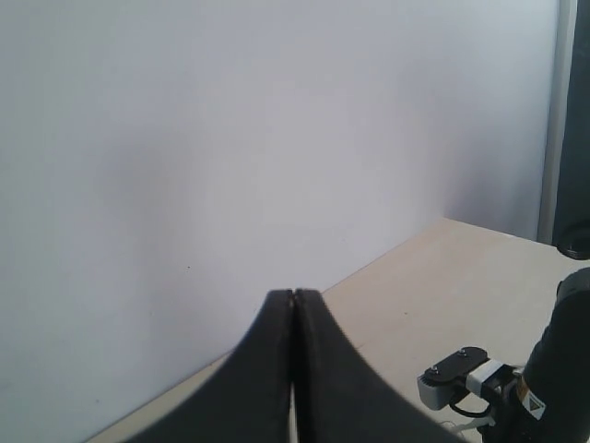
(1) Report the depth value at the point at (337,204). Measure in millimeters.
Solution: approx. 794 millimeters
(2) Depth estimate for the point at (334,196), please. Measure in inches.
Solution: approx. 30.8 inches
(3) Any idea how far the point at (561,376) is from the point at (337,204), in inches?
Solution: approx. 19.7 inches
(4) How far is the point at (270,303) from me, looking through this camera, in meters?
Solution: approx. 0.105 meters
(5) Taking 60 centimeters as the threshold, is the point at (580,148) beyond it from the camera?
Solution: yes
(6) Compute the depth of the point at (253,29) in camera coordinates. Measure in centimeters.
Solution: approx. 60.2 centimeters
